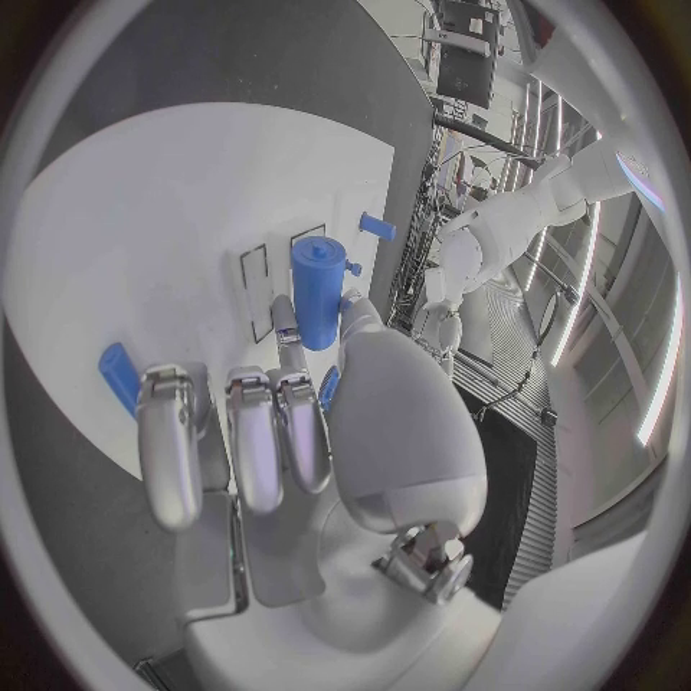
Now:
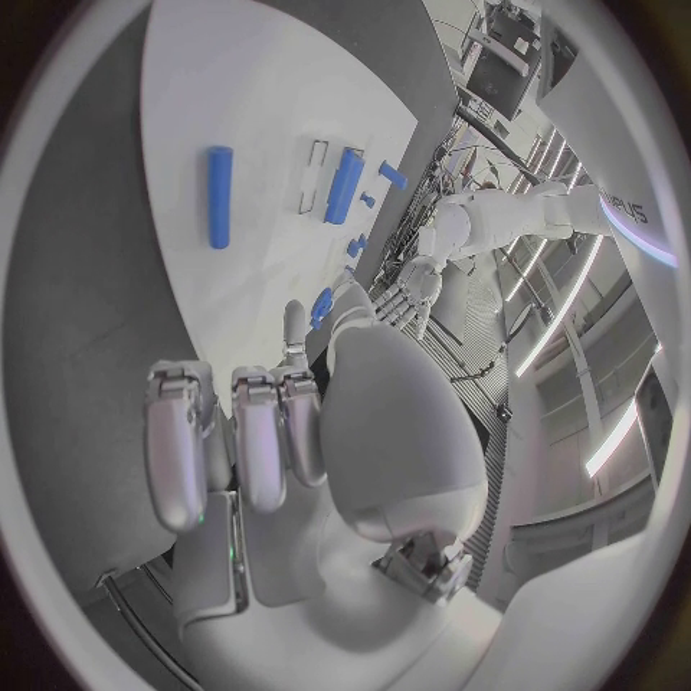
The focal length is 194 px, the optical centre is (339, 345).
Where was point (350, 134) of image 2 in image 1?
[306, 209]
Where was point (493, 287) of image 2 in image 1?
[509, 281]
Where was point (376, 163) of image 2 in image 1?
[354, 219]
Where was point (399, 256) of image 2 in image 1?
[409, 291]
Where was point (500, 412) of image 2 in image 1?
[544, 418]
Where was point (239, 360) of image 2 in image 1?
hidden
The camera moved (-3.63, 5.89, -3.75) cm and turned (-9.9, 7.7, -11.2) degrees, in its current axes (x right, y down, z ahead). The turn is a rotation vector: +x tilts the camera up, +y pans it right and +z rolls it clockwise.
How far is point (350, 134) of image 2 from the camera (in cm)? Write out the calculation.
Same point in image 1: (306, 209)
Lens distortion: too large to triangulate
Depth by eye ≈ 15.1 cm
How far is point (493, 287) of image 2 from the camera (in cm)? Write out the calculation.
Same point in image 1: (509, 281)
Lens distortion: too large to triangulate
Depth by eye ≈ 252.8 cm
